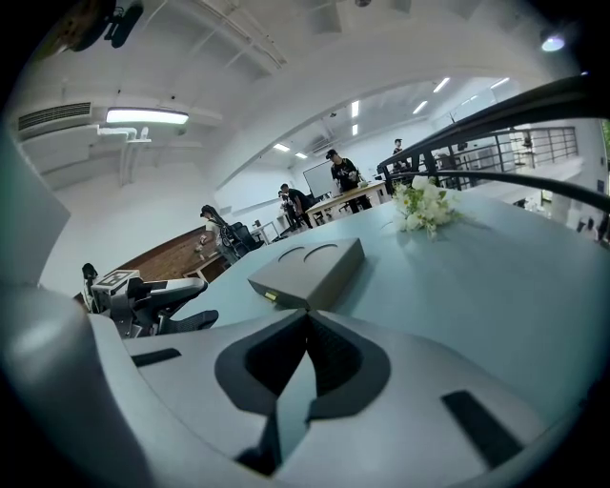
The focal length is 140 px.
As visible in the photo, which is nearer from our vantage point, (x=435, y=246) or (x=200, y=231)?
(x=435, y=246)

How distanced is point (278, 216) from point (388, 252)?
5415 millimetres

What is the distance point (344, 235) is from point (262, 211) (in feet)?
15.246

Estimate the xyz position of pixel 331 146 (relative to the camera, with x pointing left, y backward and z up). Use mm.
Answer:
(-989, -5245, 3896)

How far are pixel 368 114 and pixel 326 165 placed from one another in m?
3.167

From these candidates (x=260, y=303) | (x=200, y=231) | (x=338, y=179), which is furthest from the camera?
(x=200, y=231)

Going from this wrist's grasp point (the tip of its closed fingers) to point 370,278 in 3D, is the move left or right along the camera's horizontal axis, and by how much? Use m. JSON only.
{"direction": "right", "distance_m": 0.117}

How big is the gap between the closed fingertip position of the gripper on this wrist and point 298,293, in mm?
98

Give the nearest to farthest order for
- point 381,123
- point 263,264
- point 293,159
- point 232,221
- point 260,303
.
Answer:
point 260,303 → point 263,264 → point 232,221 → point 381,123 → point 293,159

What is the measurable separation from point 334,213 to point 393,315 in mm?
5120

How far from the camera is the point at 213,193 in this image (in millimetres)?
3155

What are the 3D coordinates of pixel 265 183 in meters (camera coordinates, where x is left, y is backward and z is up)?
(1.534, -4.997, 2.134)

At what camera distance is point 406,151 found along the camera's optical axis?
36.35 inches

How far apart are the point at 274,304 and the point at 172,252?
3134mm

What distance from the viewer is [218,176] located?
112.39 inches

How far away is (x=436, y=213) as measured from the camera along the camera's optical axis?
0.253m

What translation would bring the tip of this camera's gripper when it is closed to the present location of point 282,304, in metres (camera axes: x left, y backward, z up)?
(0.040, -0.153, -0.068)

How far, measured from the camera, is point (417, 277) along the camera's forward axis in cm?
18.2

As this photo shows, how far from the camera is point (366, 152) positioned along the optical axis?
16.094 feet

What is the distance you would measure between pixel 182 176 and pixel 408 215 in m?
4.013

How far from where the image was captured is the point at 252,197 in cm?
426.9

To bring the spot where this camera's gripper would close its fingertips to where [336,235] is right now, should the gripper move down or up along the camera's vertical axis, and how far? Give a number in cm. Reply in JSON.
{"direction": "up", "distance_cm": 7.2}

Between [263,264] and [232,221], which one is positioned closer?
[263,264]

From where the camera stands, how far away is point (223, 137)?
246.7cm

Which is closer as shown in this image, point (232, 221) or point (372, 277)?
point (372, 277)

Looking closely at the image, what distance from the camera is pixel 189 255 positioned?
2439 mm

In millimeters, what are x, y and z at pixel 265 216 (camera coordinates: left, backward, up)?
(1426, -4795, 839)
